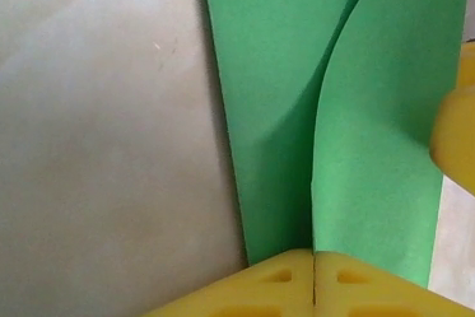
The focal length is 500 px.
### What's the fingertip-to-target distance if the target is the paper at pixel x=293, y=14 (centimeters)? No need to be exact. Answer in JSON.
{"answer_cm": 5}

